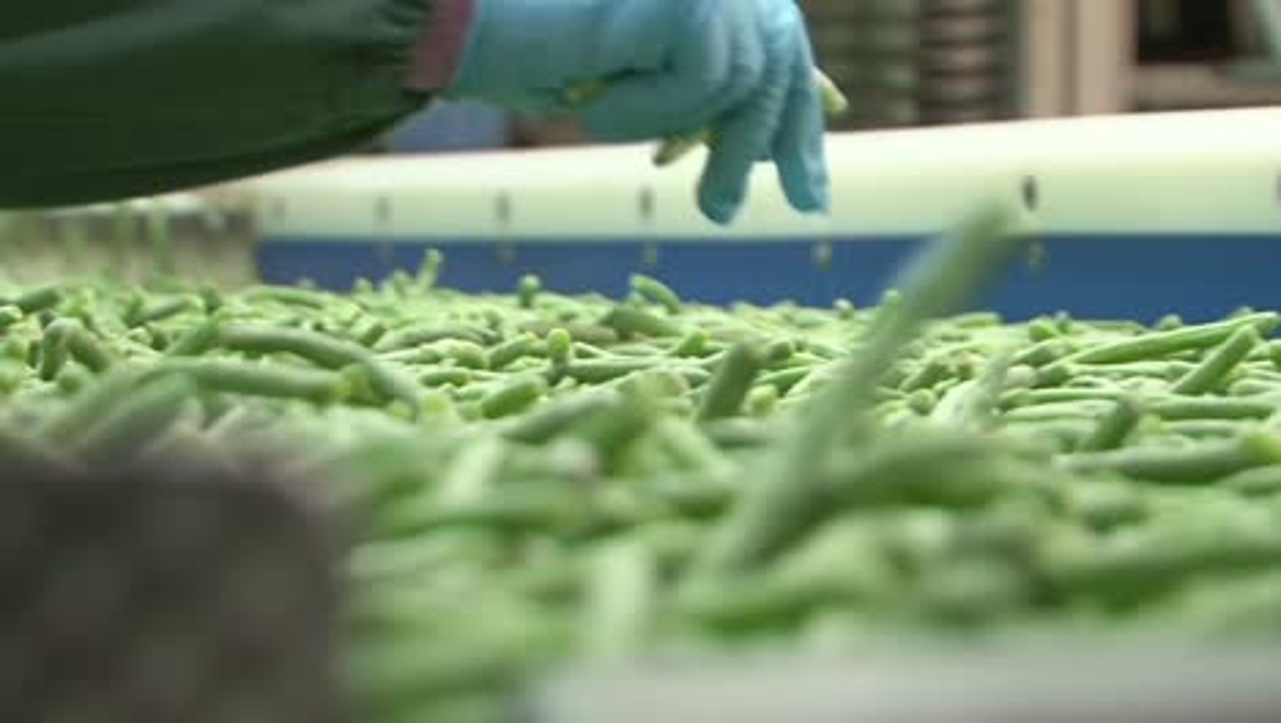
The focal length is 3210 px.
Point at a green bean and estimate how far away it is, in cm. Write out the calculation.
Location: (852, 398)
Opposite edges: (696, 576), (997, 212)
Apparent span = sqrt((997 - 696)^2 + (576 - 212)^2) = 472 px
True span: about 9.5 cm
Distance from the camera = focal length * true span / apparent span = 3210 * 9.5 / 472 = 64.6 cm
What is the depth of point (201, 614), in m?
0.568
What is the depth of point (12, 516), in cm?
58.0
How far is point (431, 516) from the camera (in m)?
0.667
